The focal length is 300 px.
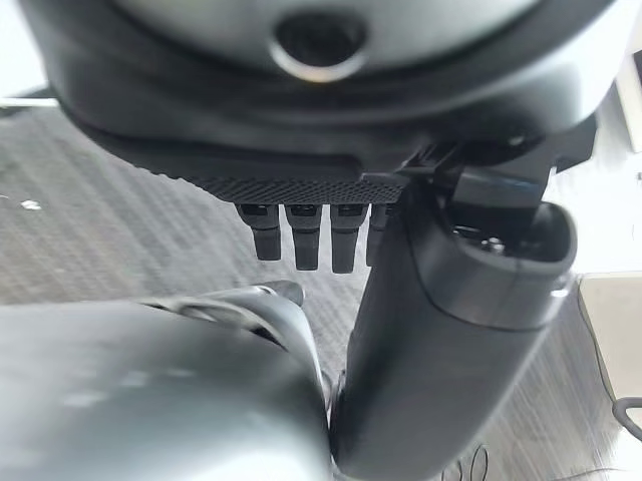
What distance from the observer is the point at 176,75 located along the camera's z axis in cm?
5.0

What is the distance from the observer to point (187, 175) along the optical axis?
6.9cm

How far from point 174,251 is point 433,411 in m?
0.582

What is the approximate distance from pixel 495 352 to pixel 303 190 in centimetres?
6.5

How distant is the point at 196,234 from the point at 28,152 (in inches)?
11.32

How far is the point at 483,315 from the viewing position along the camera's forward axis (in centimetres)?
6.8

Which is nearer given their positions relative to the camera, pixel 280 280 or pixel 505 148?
pixel 505 148

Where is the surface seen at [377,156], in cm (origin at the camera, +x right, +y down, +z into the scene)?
(0.9, -2.0, 6.2)

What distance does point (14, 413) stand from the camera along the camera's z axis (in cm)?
5.7

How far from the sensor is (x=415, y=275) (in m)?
0.071

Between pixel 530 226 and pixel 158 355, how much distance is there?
0.097 m

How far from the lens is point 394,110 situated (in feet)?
0.177

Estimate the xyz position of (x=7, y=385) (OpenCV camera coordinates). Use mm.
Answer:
(-67, 27, 61)

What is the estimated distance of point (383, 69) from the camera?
1.99 inches

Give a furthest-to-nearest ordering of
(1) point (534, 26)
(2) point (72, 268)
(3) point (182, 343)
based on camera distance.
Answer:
(2) point (72, 268) > (3) point (182, 343) > (1) point (534, 26)

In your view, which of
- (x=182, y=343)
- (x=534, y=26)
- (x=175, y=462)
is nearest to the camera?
(x=534, y=26)

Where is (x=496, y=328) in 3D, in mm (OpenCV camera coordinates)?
(37, 17, 70)

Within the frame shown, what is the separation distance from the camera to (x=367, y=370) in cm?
9.4

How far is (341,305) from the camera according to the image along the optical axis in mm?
751

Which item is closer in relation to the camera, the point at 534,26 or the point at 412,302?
the point at 534,26

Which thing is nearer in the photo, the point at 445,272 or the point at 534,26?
the point at 534,26

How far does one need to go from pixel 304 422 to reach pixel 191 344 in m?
0.043

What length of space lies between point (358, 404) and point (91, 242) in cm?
60.9
